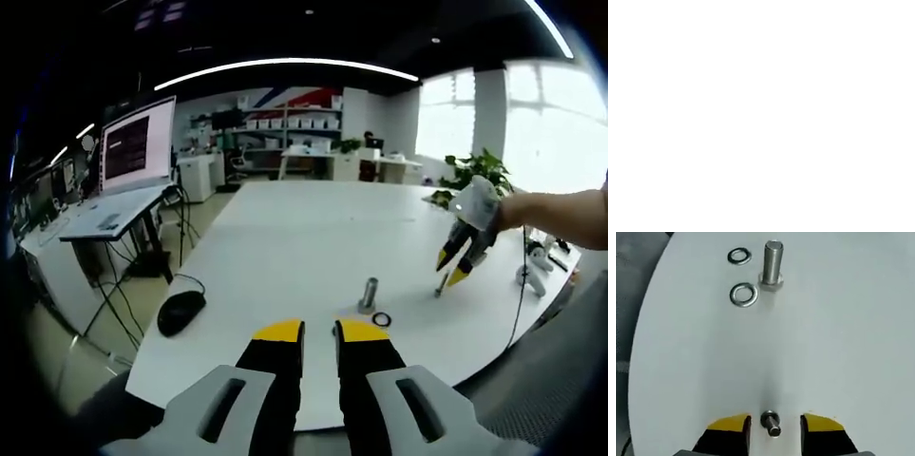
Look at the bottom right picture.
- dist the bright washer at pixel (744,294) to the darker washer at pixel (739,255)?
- 0.07 metres
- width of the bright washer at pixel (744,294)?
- 0.04 metres
